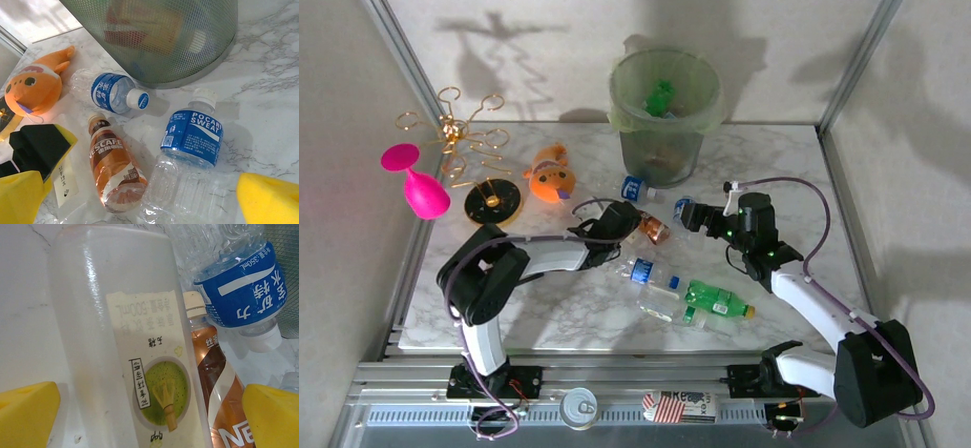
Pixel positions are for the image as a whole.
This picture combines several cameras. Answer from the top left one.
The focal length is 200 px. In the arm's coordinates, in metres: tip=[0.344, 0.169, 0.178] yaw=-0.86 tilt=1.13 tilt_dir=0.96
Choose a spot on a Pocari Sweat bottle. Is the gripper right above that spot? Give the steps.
Pocari Sweat bottle: pixel (191, 140)
Spot straight below the gripper: (200, 216)
Offset right in the picture ≈ 0.007 m, after correcting for the viewing angle (in raw pixels, the point is left of the landing spot)
Offset up in the picture ≈ 0.065 m
Picture right, in the arm's axes = (cos(yaw), sin(yaw)) = (cos(-0.86), sin(-0.86)) = (0.652, -0.758)
Picture up, in the arm's axes = (-sin(yaw), cos(yaw)) = (0.758, 0.652)
Move = offset right × picture right + offset up × picture up = 0.007 × (0.652, -0.758) + 0.065 × (0.758, 0.652) = (0.054, 0.037) m
New position = tip + move = (0.344, 0.169) + (0.054, 0.037) = (0.398, 0.206) m
Distance to move = √(0.054² + 0.037²) = 0.065 m
Lined up (within 0.02 m)? 0.065 ≥ 0.02, so no
